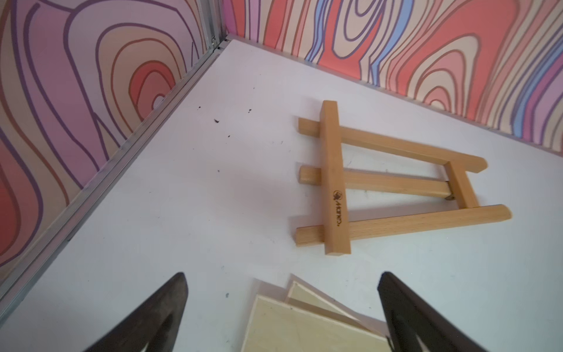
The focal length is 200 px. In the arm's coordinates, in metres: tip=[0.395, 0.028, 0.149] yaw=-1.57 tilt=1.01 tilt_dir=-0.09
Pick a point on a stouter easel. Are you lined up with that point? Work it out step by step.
Stouter easel: pixel (337, 231)
Spot straight below the gripper: (264, 292)
Error right in the image ≈ 0.069 m
Error up in the image ≈ 0.049 m
Image right, in the arm's axes = (cos(yaw), sin(yaw)) = (cos(-1.57), sin(-1.57)) = (0.001, -1.000)
Image up, in the arm's axes = (-sin(yaw), cos(yaw)) = (1.000, 0.001)
Move = error right × image right + error up × image up = 0.069 × (0.001, -1.000) + 0.049 × (1.000, 0.001) = (0.049, -0.069) m
Target = tip + move = (0.395, 0.028) + (0.049, -0.069) = (0.444, -0.041) m
Length of the move = √(0.049² + (-0.069)²) = 0.085 m
Lined up (within 0.02 m)? 0.085 ≥ 0.02, so no
